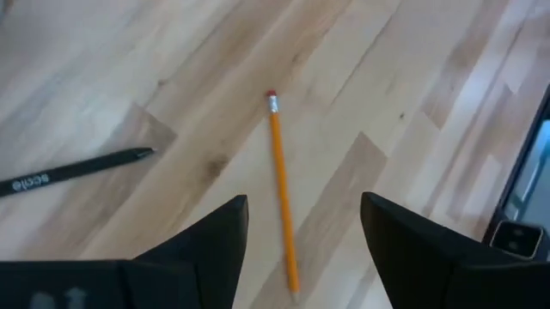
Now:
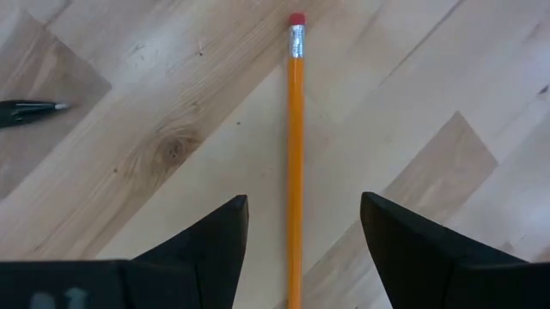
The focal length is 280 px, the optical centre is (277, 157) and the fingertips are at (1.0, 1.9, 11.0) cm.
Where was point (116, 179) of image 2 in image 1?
[182, 187]
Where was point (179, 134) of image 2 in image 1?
[215, 159]
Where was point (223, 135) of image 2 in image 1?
[240, 157]
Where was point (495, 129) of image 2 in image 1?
[382, 139]
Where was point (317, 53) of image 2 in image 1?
[284, 108]
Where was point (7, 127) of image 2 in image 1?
[125, 163]
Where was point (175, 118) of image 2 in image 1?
[213, 150]
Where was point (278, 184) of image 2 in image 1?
[271, 183]
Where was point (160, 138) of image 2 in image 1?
[205, 162]
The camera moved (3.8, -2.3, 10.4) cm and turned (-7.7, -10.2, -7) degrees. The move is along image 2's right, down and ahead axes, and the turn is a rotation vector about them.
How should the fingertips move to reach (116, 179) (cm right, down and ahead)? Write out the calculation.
Match in image 1: (182, 187)
Lens distortion: small
Without the rotation = (182, 187) rotated by (7.7, 10.2, 7) degrees = (235, 140)
Parallax in x = 235 - 116 = 119 px
Pixels from centre = 235 - 277 = -42 px
Depth = (focal length · move right - pixels from centre · move ahead) / parallax = (280 · 3.8 - (-42) · 10.4) / 119 = (1064 - (-436.8)) / 119 = 1500.8 / 119 = 12.6 cm
Right of the camera ≈ -7.4 cm
Down from the camera ≈ 1.0 cm
Offset = (right, down, depth) - fingertips = (-7.4, 1.0, 12.6) - (1.0, 1.9, 11.0) = (-8.4, -0.9, 1.6) cm
If I closed now, would that point be between the fingertips? no
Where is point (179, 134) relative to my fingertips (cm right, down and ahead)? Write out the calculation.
Match in image 1: (215, 159)
Lens distortion: small
Without the rotation = (215, 159) rotated by (7.7, 10.2, 7) degrees = (268, 117)
Parallax in x = 268 - 179 = 89 px
Pixels from centre = 268 - 277 = -9 px
Depth = (focal length · move right - pixels from centre · move ahead) / parallax = (280 · 3.8 - (-9) · 10.4) / 89 = (1064 - (-93.6)) / 89 = 1157.6 / 89 = 13.0 cm
Right of the camera = (x - centre x) · depth / focal length = (179 - 277) · 13.0 / 280 = -4.5 cm
Down from the camera = (y - centre y) · depth / focal length = (134 - 157) · 13.0 / 280 = -1.1 cm
Offset = (right, down, depth) - fingertips = (-4.5, -1.1, 13.0) - (1.0, 1.9, 11.0) = (-5.5, -3.0, 2.0) cm
If I closed now, would that point be between the fingertips? no
